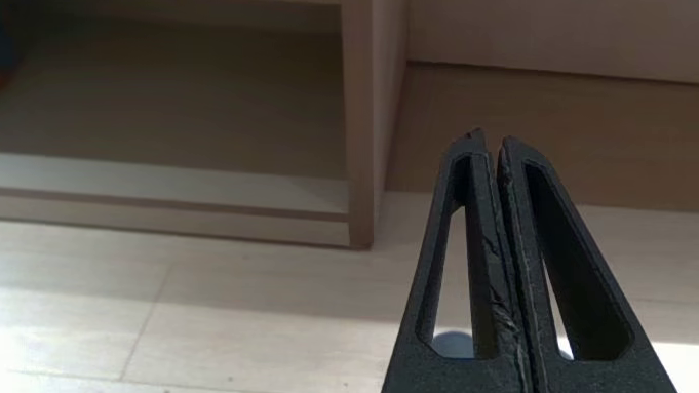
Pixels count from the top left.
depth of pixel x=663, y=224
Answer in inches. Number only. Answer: 40.7
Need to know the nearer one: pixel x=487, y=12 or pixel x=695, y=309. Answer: pixel x=695, y=309
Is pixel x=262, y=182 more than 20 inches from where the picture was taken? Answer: Yes.
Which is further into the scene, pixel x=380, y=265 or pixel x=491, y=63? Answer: pixel x=491, y=63
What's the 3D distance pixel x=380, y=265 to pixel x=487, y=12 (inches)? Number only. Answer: 23.2
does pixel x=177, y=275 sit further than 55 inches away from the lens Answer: No.
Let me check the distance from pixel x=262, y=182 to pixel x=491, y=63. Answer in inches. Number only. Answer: 23.4
